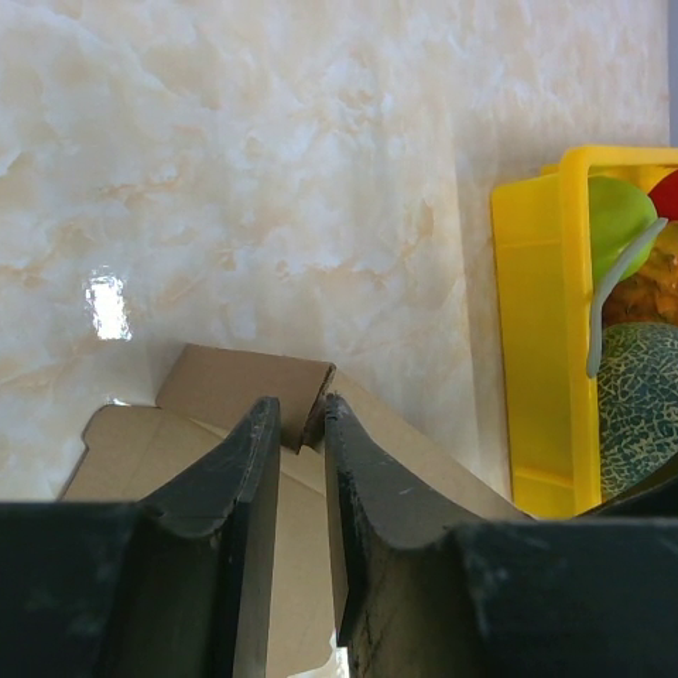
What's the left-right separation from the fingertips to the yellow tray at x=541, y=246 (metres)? I need to move sideways to line up with the yellow tray at x=541, y=246, and the move is 0.141 m right.
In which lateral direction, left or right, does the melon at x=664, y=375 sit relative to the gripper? The side of the gripper that the melon at x=664, y=375 is on is the right.
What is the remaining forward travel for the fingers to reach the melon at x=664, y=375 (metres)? To be level with the melon at x=664, y=375, the gripper must still advance 0.105 m.
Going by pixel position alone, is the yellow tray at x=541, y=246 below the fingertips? No.
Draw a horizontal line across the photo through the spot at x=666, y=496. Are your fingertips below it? No.
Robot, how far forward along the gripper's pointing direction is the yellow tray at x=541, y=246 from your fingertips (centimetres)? Ignoring sideways offset, the yellow tray at x=541, y=246 is ahead of the fingertips along the gripper's pointing direction by 16.9 cm.
